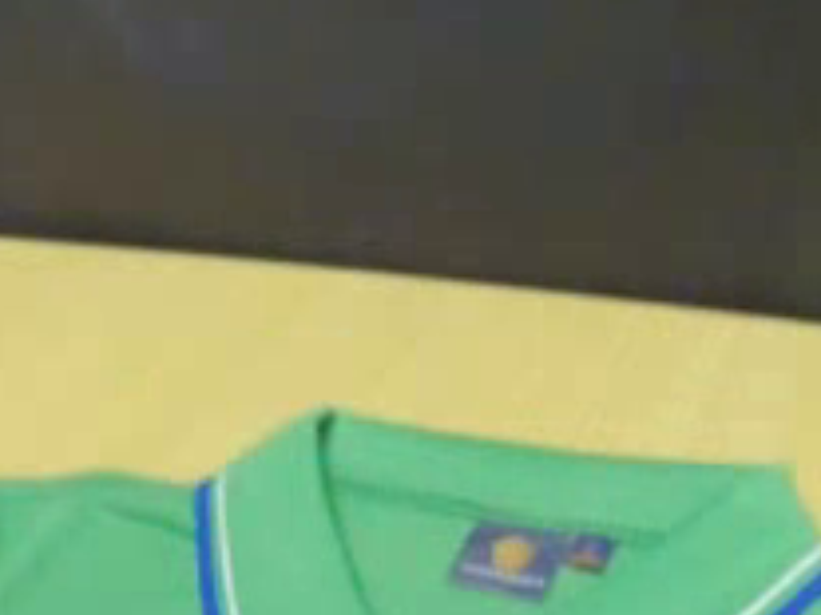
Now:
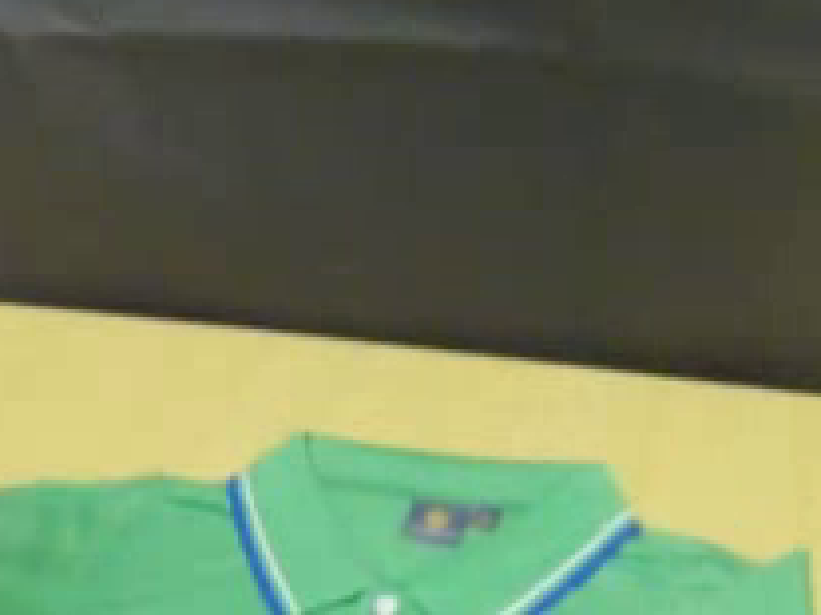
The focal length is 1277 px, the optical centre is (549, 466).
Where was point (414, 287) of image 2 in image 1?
[519, 206]
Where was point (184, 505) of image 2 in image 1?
[133, 519]
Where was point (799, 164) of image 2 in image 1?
out of view
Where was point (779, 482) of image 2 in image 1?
out of view
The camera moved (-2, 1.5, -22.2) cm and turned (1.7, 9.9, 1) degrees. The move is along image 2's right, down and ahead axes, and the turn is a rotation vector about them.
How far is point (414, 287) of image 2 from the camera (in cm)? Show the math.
Match in image 1: (519, 206)
Lens distortion: too large to triangulate
Depth by eye ≈ 68.3 cm
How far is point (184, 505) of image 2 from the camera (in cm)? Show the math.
Match in image 1: (133, 519)
Lens distortion: too large to triangulate
Depth by eye ≈ 56.2 cm
